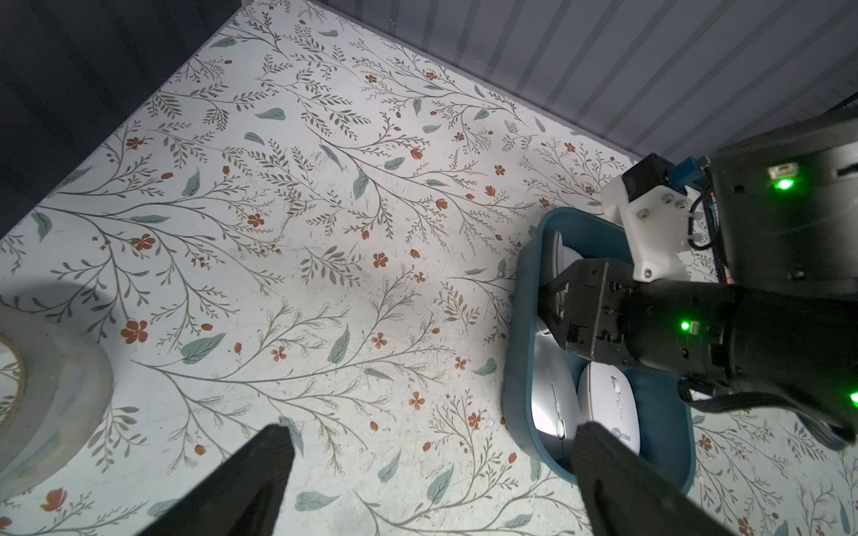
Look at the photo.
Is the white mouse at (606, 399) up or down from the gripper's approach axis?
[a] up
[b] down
[b] down
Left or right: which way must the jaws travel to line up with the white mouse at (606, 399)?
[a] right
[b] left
[a] right
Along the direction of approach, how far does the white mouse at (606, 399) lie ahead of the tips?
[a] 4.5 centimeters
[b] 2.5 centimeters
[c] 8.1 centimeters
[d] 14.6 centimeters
[d] 14.6 centimeters
